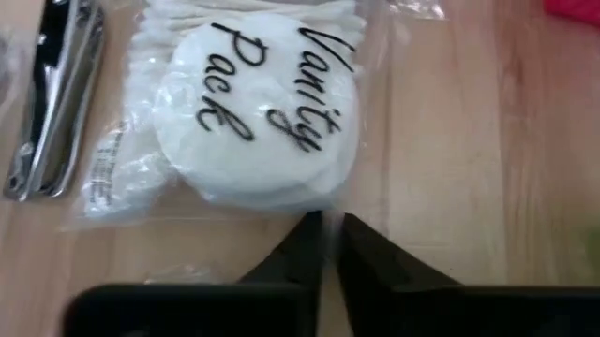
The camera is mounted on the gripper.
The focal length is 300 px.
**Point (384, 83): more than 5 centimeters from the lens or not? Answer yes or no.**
yes

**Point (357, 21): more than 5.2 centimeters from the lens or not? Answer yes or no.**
yes

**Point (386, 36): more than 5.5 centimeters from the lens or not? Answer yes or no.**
yes

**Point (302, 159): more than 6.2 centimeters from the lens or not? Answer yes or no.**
yes

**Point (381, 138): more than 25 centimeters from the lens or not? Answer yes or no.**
no

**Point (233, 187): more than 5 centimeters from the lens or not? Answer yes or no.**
yes

